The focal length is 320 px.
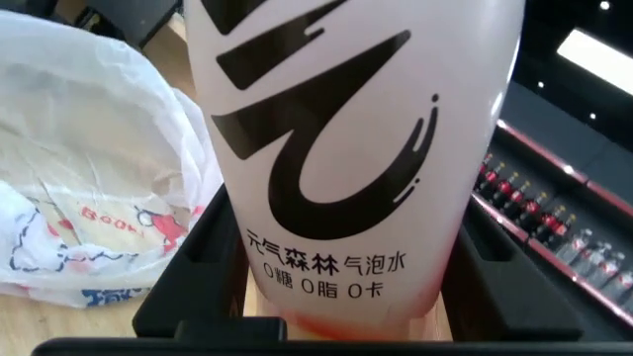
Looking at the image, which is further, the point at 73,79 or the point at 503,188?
the point at 503,188

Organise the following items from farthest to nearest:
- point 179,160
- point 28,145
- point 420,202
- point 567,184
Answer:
point 567,184
point 179,160
point 28,145
point 420,202

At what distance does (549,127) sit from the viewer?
2.510 metres

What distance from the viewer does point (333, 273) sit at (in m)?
0.073

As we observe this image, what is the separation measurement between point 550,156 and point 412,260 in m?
2.771

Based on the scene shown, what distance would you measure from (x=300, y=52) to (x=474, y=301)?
0.224 feet

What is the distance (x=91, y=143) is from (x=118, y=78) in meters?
0.089

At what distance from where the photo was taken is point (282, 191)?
6.5 centimetres

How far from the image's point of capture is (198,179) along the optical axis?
0.411m

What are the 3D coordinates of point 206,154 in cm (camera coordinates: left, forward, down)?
(14.3, 41.7, -3.3)

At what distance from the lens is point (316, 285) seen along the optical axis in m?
0.076

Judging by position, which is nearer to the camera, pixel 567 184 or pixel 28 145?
pixel 28 145

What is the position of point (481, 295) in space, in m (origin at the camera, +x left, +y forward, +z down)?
(-0.038, 0.073, 0.026)

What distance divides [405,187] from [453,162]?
1.1 cm

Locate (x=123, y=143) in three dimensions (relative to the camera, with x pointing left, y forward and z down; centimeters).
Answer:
(24.4, 40.4, -4.6)

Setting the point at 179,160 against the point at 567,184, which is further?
the point at 567,184

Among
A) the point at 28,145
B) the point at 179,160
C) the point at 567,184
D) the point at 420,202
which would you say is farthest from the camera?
the point at 567,184

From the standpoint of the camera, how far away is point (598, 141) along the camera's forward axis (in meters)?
2.413

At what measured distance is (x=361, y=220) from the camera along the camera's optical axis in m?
0.066

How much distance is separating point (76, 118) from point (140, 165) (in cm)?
8.8

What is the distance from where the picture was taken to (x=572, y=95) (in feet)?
8.345

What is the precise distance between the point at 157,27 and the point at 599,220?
282.7cm

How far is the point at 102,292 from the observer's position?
24.9 cm
